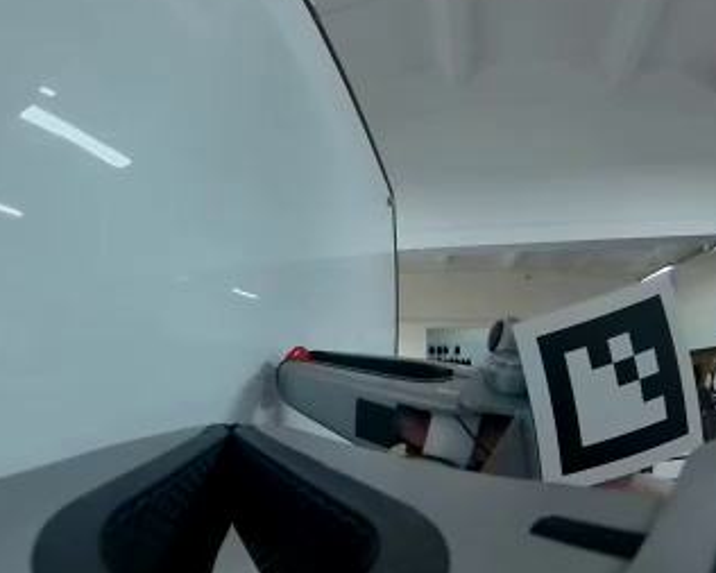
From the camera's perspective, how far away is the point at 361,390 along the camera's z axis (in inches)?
6.70

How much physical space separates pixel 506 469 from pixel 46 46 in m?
0.224

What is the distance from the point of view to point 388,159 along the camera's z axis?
312.0cm

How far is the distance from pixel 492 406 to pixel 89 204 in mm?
176

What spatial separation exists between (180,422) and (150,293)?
6.0cm

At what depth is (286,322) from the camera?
0.234 m

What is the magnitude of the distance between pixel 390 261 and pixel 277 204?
55.2cm

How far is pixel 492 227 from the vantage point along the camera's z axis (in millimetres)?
2963

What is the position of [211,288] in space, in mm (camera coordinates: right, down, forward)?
(-68, 2, 152)

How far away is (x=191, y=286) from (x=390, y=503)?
114 millimetres

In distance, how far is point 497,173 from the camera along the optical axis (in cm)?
296.4

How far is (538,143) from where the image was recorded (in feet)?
9.436

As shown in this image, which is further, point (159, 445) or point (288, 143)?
point (288, 143)

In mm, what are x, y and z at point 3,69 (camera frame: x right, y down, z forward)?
(-95, -62, 50)

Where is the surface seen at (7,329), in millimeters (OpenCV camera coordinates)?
(-90, 14, 59)

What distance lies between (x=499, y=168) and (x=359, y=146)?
2.830 metres

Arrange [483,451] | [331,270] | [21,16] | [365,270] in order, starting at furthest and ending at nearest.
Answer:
1. [365,270]
2. [331,270]
3. [483,451]
4. [21,16]

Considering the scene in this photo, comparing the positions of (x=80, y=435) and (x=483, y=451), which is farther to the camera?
(x=483, y=451)

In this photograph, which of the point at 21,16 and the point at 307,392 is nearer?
the point at 21,16

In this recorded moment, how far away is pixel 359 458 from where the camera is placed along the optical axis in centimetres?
9.1

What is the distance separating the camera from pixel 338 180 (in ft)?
1.282

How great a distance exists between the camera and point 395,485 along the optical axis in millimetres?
79

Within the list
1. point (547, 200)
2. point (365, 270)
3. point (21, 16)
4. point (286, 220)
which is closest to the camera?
point (21, 16)
